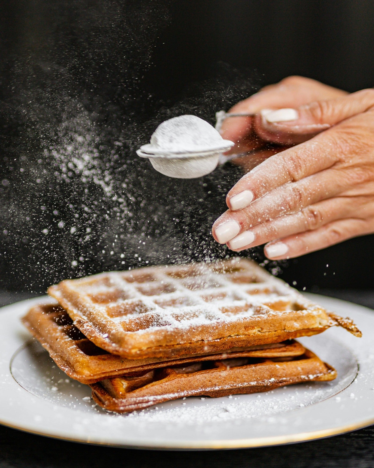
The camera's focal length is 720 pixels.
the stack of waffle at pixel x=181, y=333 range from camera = 35 centimeters
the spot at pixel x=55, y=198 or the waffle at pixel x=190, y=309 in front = the waffle at pixel x=190, y=309
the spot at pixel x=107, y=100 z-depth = 45 centimeters
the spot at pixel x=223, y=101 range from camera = 41 centimeters
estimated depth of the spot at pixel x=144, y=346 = 34 centimeters
